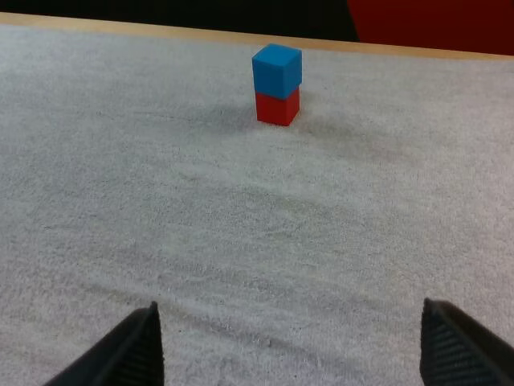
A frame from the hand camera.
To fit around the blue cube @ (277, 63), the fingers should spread 2.1 in.
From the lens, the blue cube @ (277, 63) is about 20.2 in away.
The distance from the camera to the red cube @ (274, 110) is 21.8 in.
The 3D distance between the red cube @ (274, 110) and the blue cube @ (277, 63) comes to 2.3 in.
